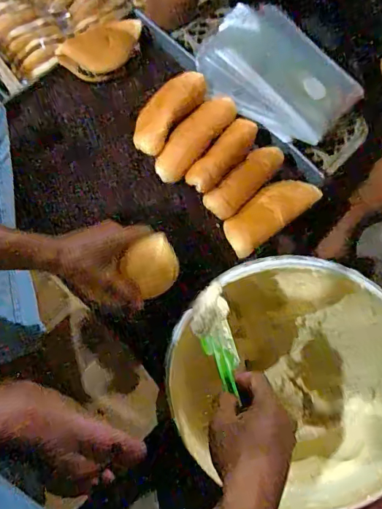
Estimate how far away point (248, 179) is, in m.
0.658
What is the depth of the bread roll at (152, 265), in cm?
53.1
